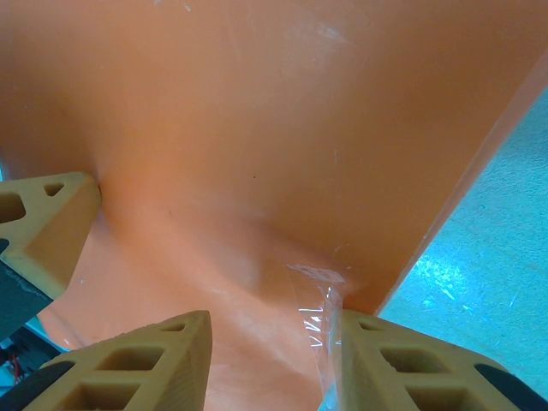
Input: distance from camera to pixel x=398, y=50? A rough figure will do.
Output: about 6 centimeters
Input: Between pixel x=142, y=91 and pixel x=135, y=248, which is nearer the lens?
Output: pixel x=142, y=91
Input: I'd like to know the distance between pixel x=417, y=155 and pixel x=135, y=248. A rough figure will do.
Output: about 11 centimeters
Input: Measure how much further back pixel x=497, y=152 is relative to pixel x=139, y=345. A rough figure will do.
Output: about 5 centimeters
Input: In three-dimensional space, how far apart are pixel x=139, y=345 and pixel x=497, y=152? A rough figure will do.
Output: about 13 centimeters
